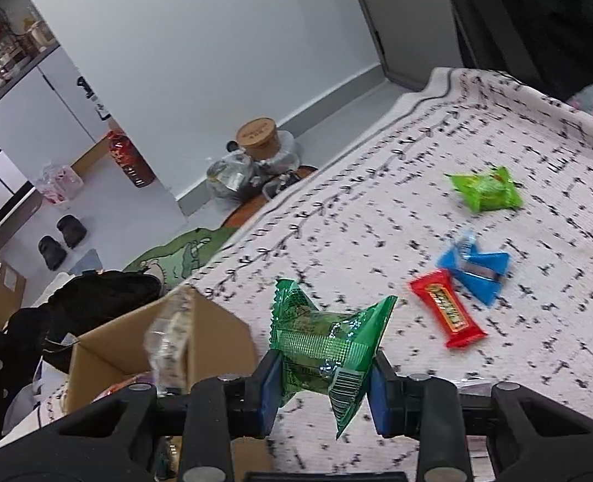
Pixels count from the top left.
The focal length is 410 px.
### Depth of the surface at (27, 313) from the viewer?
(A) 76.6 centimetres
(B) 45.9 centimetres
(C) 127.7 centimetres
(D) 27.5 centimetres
(C)

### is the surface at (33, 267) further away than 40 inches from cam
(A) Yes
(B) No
(A)

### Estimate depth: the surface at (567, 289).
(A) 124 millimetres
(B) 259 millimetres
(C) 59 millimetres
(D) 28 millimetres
(B)

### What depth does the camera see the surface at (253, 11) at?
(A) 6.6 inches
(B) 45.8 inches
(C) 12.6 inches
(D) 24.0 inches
(B)

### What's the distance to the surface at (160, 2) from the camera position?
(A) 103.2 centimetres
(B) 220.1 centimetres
(A)

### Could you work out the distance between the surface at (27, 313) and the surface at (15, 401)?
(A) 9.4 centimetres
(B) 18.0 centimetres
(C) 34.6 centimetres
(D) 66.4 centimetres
(C)

